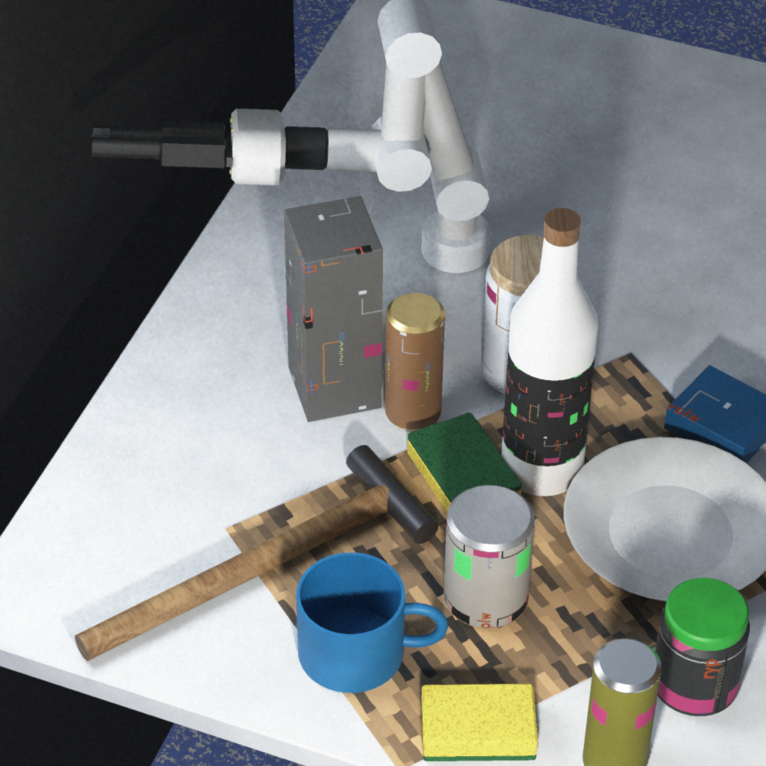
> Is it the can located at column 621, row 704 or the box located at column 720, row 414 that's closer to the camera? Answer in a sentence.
Of the two, the can located at column 621, row 704 and the box located at column 720, row 414, the one nearest the camera is the can.
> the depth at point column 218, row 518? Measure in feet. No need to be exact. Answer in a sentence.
From where the picture was taken, point column 218, row 518 is about 7ft away.
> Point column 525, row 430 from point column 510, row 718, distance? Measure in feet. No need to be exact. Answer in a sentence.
Between point column 525, row 430 and point column 510, row 718, the distance is 1ft.
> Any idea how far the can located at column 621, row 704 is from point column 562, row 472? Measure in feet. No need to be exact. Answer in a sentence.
The distance separating the can located at column 621, row 704 and point column 562, row 472 is roughly 1ft.
